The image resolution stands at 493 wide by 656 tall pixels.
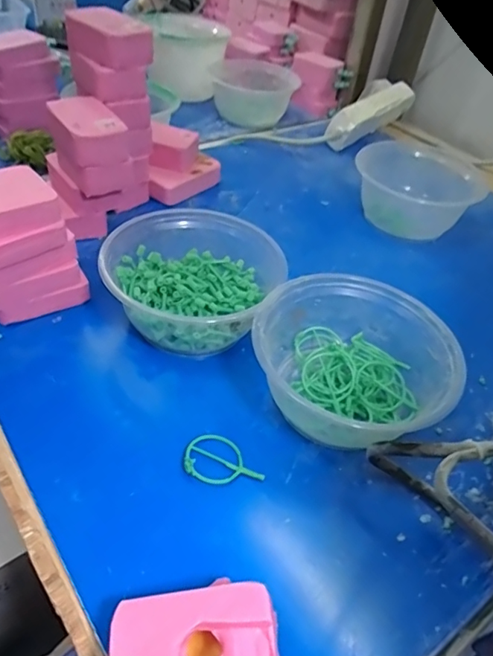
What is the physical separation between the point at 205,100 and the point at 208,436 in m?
0.603

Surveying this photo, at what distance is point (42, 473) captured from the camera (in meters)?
0.297

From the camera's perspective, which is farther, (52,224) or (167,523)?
(52,224)

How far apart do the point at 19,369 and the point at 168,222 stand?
0.527 ft

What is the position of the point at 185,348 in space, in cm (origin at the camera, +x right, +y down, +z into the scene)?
(-4.6, 1.5, 37.3)

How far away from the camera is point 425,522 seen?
302 millimetres

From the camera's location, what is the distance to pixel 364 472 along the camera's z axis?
0.321 m

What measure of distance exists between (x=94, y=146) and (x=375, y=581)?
0.363 metres

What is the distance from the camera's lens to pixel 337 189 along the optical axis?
1.956ft

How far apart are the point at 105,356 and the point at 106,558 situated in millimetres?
153

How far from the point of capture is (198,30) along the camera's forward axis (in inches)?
28.92

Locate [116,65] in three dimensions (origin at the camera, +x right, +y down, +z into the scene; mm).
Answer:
(-109, -220, 414)

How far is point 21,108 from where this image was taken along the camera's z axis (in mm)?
586

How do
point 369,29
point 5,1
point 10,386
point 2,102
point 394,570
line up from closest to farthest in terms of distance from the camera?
point 394,570 < point 10,386 < point 2,102 < point 369,29 < point 5,1

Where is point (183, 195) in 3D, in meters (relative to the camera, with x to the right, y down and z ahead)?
(-0.068, -0.142, 0.533)

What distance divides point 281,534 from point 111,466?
0.110m

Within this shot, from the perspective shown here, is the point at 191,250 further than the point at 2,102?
No

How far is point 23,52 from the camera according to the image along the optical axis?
55.5 cm

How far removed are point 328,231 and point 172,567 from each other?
37.0cm

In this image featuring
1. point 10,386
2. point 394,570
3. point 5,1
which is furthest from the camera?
point 5,1

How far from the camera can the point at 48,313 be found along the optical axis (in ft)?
1.276

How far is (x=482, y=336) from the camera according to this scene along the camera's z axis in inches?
16.87

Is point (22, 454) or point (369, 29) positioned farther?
point (369, 29)
